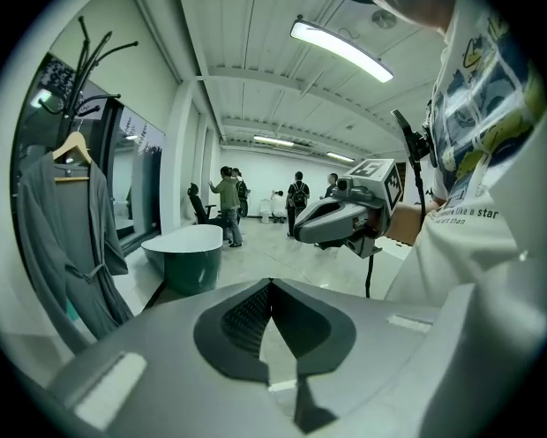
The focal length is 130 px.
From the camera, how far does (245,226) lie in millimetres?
3761

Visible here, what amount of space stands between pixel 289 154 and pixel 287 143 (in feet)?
2.27

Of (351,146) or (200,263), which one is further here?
(351,146)

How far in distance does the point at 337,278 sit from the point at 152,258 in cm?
205.1

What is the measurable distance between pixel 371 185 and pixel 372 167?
0.136 feet

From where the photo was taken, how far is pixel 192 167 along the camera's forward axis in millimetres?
2235

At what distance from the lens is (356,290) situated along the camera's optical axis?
1.39m

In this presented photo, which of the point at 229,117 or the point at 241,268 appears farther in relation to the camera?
the point at 229,117

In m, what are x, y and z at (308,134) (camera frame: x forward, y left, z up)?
(3.233, -0.968, 2.317)

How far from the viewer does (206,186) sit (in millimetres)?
2947

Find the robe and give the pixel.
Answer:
(73, 246)

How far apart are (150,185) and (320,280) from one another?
248.8 cm

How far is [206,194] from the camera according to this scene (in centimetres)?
297.9

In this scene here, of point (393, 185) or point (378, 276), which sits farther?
point (378, 276)

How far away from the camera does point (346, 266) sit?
76.48 inches

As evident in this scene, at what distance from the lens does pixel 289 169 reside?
4.35 metres

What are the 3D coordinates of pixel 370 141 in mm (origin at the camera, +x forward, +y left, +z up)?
(2909, -2726, 2133)

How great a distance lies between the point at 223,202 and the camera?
7.174 feet
